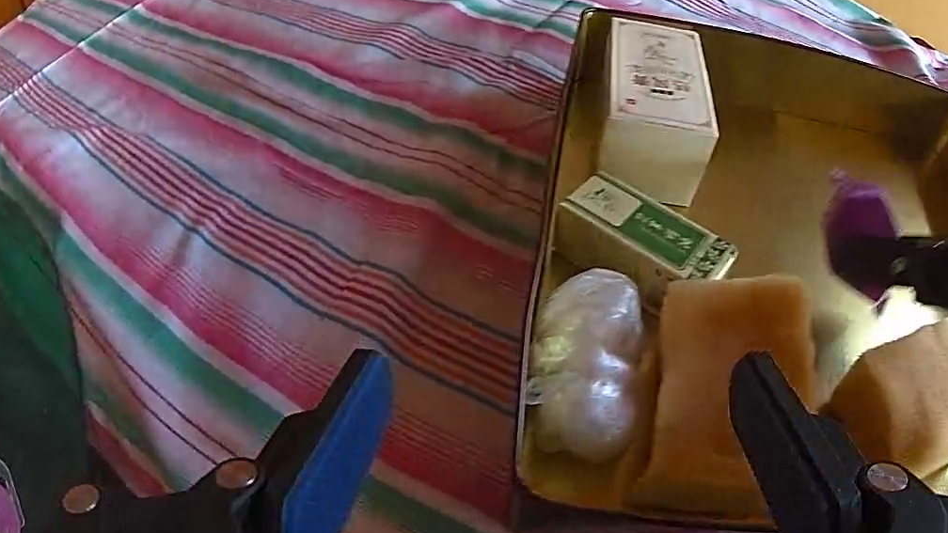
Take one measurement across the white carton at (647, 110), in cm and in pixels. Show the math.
True size ≈ 5.2 cm
Opposite edges: (607, 107), (716, 117)
Apparent size = sqrt((716 - 607)^2 + (117 - 107)^2) = 109 px
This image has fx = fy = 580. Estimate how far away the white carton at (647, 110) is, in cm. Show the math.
Distance = focal length * true size / apparent size = 580 * 5.2 / 109 = 27.7 cm
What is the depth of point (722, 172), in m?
0.313
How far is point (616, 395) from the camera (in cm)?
17.3
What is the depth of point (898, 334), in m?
0.251
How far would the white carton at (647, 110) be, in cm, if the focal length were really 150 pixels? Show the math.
Distance = focal length * true size / apparent size = 150 * 5.2 / 109 = 7.2 cm
